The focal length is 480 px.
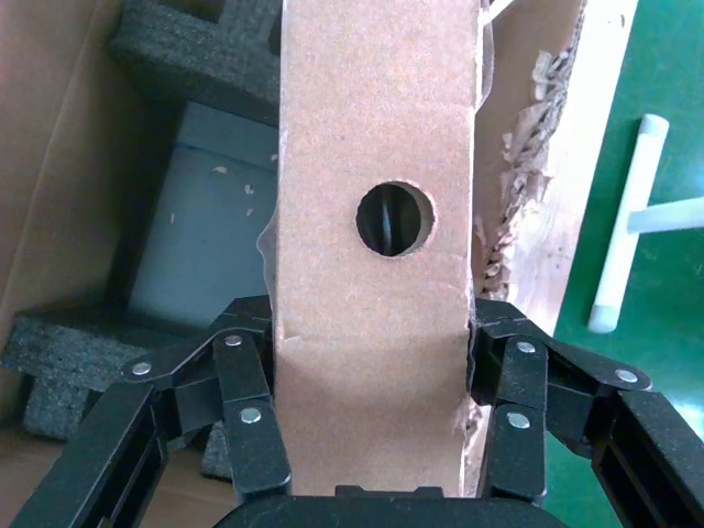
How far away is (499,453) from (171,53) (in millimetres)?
384

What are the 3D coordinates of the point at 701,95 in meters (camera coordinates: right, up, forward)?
(0.370, 0.179, 0.517)

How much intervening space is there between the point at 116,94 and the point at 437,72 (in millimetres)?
374

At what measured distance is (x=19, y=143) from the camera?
0.996 feet

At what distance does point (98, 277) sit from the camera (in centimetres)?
44.9

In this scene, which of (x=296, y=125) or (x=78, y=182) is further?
(x=78, y=182)

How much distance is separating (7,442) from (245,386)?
0.361 m

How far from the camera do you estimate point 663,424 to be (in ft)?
0.302

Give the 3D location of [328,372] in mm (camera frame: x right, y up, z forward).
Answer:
(-6, -28, 122)

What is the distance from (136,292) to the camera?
1.482 feet

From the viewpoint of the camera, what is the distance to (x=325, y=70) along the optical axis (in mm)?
118

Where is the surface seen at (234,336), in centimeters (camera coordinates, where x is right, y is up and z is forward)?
(-2.9, -1.8, 11.9)

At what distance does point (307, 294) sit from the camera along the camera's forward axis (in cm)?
12.0

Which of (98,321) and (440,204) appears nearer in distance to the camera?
(440,204)

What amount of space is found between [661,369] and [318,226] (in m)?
0.541

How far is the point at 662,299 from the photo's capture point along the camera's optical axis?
1.694 feet

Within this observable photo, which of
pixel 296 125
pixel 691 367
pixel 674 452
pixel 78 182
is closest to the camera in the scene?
pixel 674 452

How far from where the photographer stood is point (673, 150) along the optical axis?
1.687 feet

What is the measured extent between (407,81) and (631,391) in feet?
0.285

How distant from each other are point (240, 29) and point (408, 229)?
0.327 metres

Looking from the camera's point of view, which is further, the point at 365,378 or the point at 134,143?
the point at 134,143

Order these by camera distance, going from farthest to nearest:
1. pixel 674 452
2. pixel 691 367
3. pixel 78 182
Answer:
pixel 691 367
pixel 78 182
pixel 674 452

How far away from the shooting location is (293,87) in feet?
0.385
